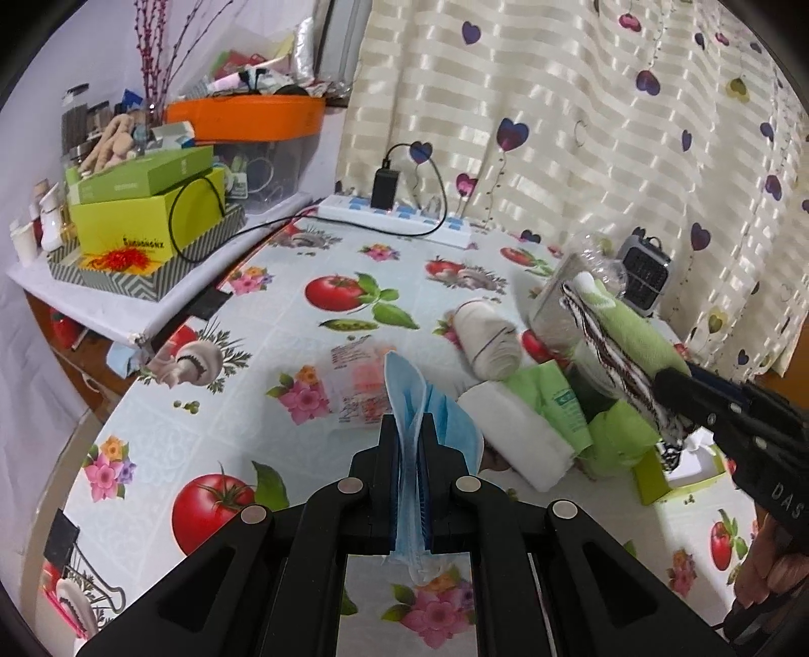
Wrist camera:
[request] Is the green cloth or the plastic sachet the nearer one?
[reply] the green cloth
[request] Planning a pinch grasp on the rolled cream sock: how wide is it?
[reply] 5.3 cm
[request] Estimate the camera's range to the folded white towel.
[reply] 21.7 cm
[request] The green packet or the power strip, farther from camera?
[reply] the power strip
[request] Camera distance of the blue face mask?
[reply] 12.0 cm
